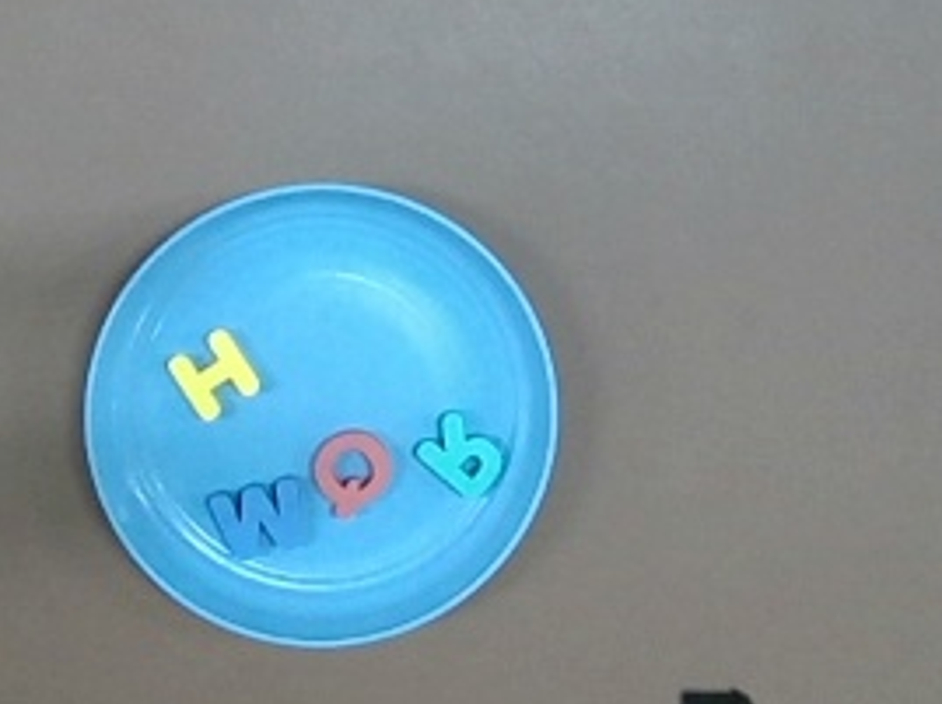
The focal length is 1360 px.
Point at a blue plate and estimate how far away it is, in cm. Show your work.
Location: (320, 390)
Edge pixels: (85, 416), (555, 416)
Span in pixels = 555 - 85 = 470 px
True span ≈ 19.6 cm
Depth = focal length * true span / span in pixels = 1360 * 19.6 / 470 = 56.7 cm
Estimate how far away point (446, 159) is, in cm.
58.0
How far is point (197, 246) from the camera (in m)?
0.566
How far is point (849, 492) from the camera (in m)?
0.599
